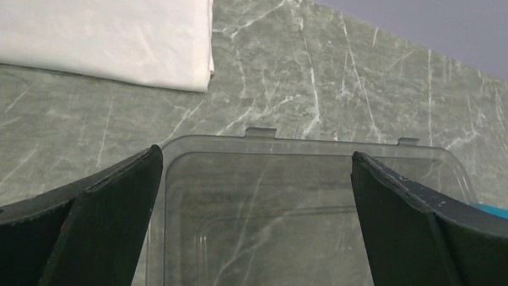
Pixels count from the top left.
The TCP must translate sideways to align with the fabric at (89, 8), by 22.2 centimetres to the left.
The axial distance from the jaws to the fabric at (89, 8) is 28.0 centimetres.
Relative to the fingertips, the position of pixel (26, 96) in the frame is higher.
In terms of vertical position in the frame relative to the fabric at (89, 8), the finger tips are further down.
